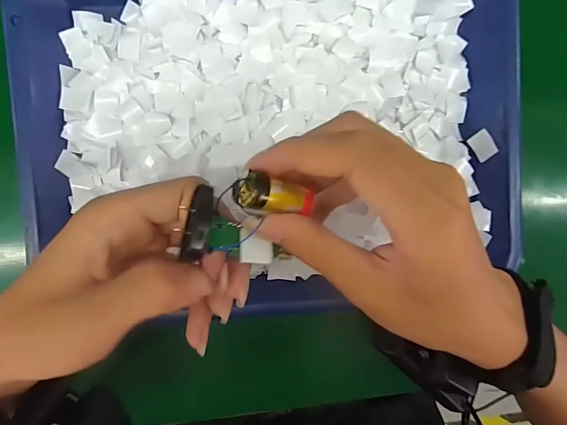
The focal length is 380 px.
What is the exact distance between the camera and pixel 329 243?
164 millimetres

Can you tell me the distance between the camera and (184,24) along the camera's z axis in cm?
26.7

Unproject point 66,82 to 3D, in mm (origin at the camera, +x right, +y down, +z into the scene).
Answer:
(-149, -89, 267)

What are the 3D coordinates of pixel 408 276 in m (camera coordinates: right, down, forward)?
(0.051, 0.026, 0.156)

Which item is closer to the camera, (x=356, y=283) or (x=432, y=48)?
(x=356, y=283)

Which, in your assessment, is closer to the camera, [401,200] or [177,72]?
[401,200]

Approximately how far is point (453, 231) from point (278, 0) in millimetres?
216

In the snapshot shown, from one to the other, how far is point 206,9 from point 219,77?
0.047 metres

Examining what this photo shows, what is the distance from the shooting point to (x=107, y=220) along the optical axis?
0.539ft

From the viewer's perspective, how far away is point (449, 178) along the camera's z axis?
0.154m

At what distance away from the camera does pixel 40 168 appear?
0.254m

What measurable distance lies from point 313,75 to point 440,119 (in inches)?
3.98

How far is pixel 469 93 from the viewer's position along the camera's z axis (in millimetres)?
286

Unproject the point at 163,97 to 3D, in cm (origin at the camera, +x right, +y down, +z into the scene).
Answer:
(-8.3, -8.1, 27.0)

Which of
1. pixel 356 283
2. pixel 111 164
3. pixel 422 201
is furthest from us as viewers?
pixel 111 164

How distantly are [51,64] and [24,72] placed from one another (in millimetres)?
19

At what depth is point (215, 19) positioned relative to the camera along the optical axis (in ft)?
0.890

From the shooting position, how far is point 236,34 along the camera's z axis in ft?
0.900

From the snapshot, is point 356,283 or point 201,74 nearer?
point 356,283

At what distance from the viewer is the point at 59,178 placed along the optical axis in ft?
0.865

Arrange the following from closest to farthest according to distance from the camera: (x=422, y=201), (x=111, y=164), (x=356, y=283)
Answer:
(x=422, y=201), (x=356, y=283), (x=111, y=164)

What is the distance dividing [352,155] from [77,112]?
21.3 cm
